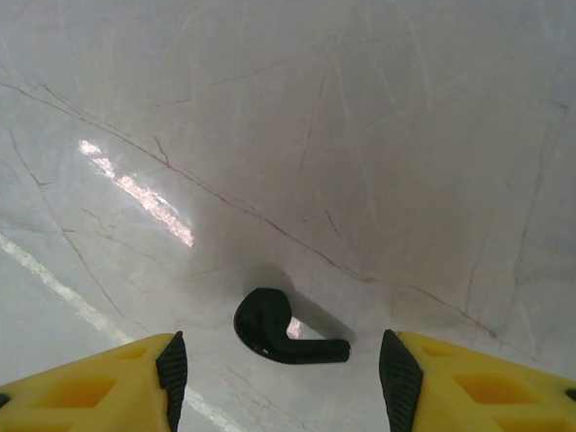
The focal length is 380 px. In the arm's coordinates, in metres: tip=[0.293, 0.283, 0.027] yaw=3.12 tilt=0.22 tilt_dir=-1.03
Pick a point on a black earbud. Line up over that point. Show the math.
Black earbud: at (272, 326)
Where the gripper would land: (285, 333)
Gap right in the picture ≈ -0.003 m
Gap up in the picture ≈ 0.002 m
Picture right, in the arm's axes = (cos(yaw), sin(yaw)) = (cos(3.12), sin(3.12)) = (-1.000, 0.022)
Picture up, in the arm's axes = (-sin(yaw), cos(yaw)) = (-0.022, -1.000)
Move = gap right × picture right + gap up × picture up = -0.003 × (-1.000, 0.022) + 0.002 × (-0.022, -1.000) = (0.003, -0.002) m
Target = tip + move = (0.293, 0.283) + (0.003, -0.002) = (0.296, 0.281) m
Distance to move = √(0.003² + (-0.002)²) = 0.004 m
Lined up before the move (within 0.02 m)? 0.004 < 0.02, so yes
